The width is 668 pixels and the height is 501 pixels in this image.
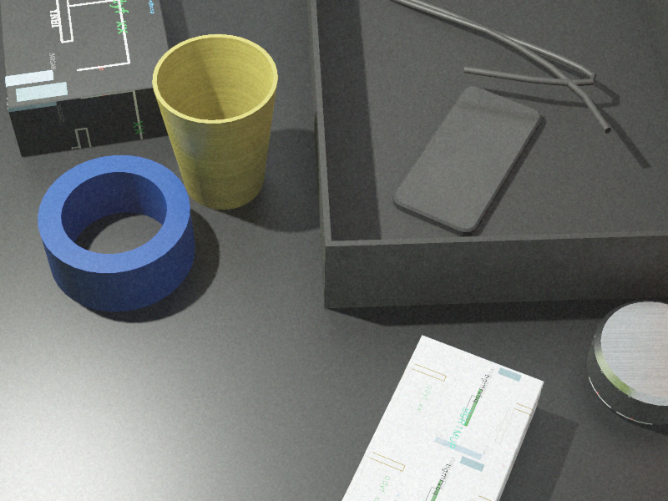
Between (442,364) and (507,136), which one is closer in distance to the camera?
(442,364)

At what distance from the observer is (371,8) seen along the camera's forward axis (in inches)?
41.96

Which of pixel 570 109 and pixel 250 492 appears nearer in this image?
pixel 250 492

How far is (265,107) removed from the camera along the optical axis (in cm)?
84.8

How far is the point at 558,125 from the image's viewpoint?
984 millimetres

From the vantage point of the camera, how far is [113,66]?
3.087 ft

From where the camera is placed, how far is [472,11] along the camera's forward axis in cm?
106.6

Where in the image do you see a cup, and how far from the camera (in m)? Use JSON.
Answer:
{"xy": [218, 93], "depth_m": 0.921}

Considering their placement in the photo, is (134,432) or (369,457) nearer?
(369,457)

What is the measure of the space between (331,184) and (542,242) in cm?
19.3

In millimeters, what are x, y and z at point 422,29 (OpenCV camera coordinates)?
(78, -193, 1051)

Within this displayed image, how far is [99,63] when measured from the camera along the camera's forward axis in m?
0.94

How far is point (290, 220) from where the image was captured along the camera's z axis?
3.034 ft

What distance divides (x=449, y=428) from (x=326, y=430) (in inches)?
3.51

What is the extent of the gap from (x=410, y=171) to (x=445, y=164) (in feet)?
0.10

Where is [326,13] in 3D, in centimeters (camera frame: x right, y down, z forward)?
(-0.7, -20.9, 106.1)

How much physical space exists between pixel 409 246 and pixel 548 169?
19.0 cm

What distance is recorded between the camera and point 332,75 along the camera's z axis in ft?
3.33
